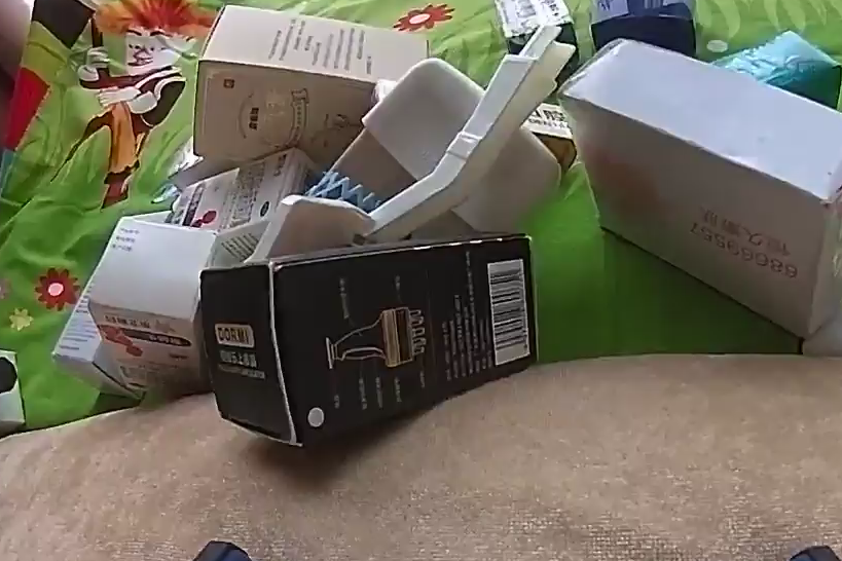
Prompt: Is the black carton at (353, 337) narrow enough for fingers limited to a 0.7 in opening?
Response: No

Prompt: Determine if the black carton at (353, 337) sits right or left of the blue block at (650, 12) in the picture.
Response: Left

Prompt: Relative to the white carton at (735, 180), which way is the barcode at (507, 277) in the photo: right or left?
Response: Left

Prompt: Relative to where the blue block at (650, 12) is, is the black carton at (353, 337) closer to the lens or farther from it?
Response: Closer

